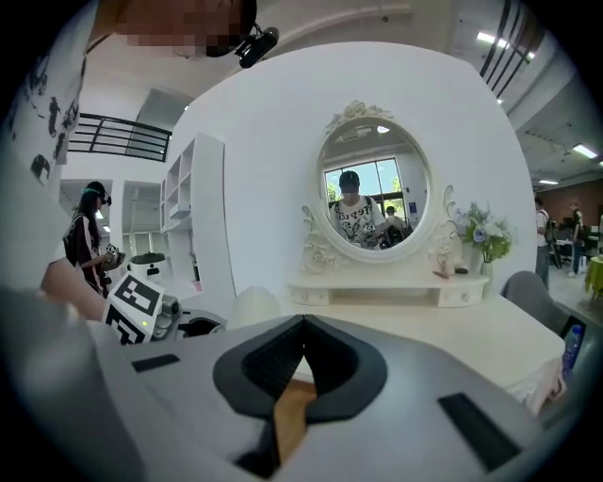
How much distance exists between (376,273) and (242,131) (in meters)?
1.226

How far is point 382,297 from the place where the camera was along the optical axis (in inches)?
19.67

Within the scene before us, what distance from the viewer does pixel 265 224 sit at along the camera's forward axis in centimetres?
78.8

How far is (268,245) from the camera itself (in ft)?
2.581

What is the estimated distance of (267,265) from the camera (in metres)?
0.807

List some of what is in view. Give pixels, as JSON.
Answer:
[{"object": "oval mirror", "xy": [374, 196]}]

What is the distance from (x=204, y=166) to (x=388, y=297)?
4.352 ft

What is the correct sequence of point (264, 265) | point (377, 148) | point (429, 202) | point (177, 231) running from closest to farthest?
point (429, 202) < point (377, 148) < point (264, 265) < point (177, 231)

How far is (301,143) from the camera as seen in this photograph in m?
0.638

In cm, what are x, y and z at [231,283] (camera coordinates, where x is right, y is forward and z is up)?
(-54.7, 99.5, -31.9)

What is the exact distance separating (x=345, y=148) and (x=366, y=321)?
679 mm

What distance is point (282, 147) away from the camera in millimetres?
692

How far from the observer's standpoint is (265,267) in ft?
2.684

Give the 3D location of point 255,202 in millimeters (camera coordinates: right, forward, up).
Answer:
(-282, 809, 233)

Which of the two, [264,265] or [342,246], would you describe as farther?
[264,265]

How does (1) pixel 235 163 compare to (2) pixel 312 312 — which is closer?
(2) pixel 312 312

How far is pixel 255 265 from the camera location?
2.805 feet

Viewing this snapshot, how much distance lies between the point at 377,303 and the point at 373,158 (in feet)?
1.916
